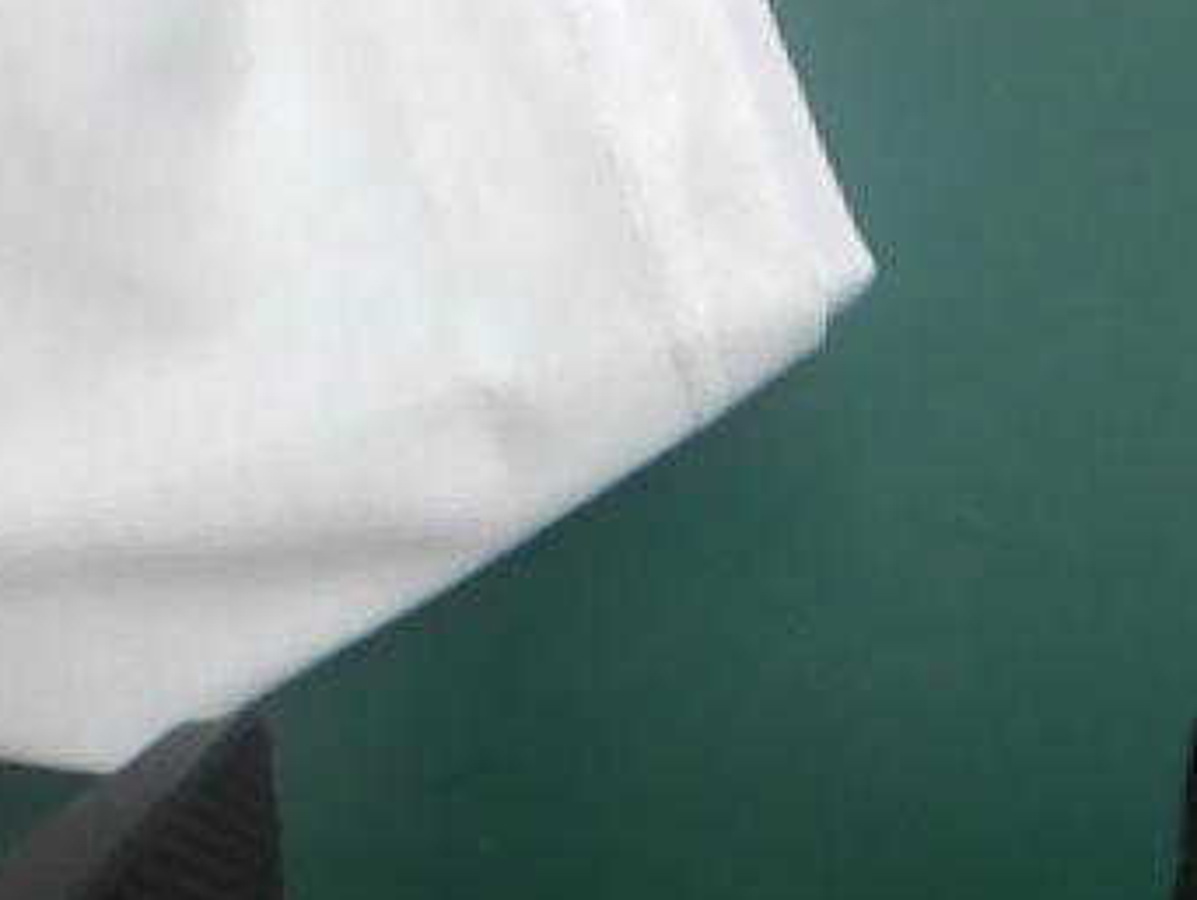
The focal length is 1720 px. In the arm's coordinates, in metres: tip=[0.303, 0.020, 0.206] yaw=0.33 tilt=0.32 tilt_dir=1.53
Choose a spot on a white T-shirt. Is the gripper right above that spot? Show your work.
White T-shirt: pixel (201, 141)
Spot straight below the gripper: (600, 546)
Error right in the image ≈ -0.054 m
Error up in the image ≈ 0.055 m
Image right, in the arm's axes = (cos(yaw), sin(yaw)) = (cos(0.33), sin(0.33)) = (0.946, 0.324)
Image up, in the arm's axes = (-sin(yaw), cos(yaw)) = (-0.324, 0.946)
Move = error right × image right + error up × image up = -0.054 × (0.946, 0.324) + 0.055 × (-0.324, 0.946) = (-0.069, 0.035) m
New position = tip + move = (0.303, 0.020) + (-0.069, 0.035) = (0.234, 0.055) m
Length of the move = √((-0.069)² + 0.035²) = 0.077 m
Lined up (within 0.02 m)? 0.077 ≥ 0.02, so no
